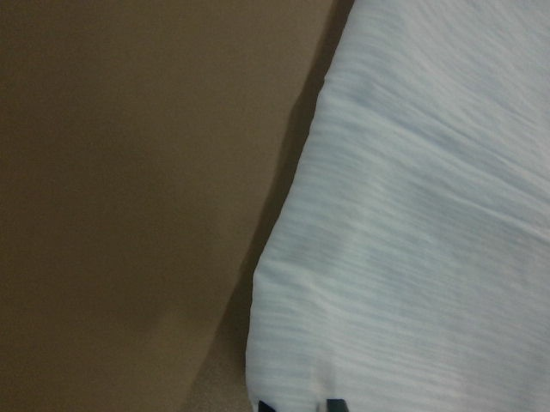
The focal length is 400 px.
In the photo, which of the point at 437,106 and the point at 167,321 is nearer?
the point at 167,321

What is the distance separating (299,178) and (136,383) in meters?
0.105

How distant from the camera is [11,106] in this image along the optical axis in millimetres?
145

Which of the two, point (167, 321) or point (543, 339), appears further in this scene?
point (543, 339)

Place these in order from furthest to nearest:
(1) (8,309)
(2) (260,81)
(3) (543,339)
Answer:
(3) (543,339)
(2) (260,81)
(1) (8,309)

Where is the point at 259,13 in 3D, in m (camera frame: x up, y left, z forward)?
(0.083, 0.007, 0.170)

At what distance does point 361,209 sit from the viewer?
176mm

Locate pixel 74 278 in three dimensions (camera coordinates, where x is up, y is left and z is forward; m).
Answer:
(-0.027, 0.076, 0.151)

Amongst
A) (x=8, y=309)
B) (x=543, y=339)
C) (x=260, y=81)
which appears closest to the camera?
(x=8, y=309)

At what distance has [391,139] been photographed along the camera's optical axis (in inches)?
7.04

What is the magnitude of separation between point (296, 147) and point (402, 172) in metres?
0.050

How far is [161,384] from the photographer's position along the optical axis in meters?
0.160

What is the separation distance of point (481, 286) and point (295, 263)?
100mm

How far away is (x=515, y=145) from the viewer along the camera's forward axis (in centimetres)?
20.3

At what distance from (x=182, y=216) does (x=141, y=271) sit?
27mm

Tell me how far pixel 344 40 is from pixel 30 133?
131mm

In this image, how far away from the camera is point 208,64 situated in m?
0.165

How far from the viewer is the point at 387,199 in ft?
0.590

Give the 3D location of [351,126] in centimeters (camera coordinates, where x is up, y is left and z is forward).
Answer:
(3.5, -3.3, 17.2)

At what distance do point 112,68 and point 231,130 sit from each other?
51 mm

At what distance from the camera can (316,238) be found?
0.557ft

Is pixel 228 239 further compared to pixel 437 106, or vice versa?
pixel 437 106

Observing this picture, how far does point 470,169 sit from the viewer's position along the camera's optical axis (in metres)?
0.194
